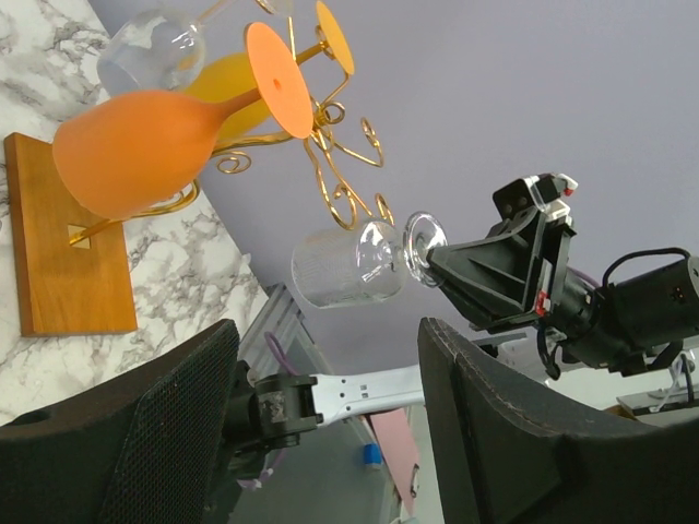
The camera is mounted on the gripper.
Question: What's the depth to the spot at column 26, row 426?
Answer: ~2.7 inches.

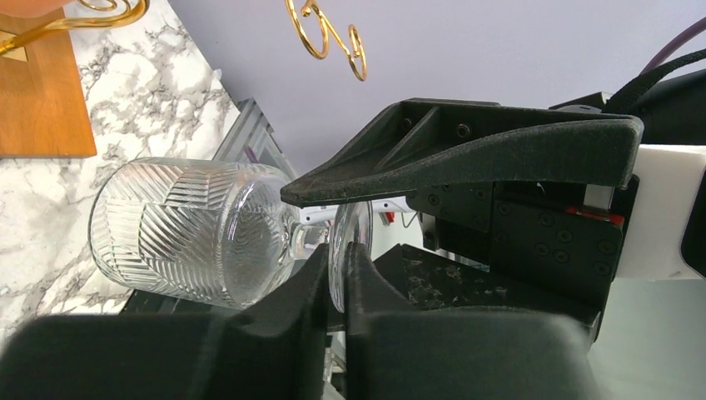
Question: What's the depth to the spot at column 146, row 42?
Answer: ~20.6 inches.

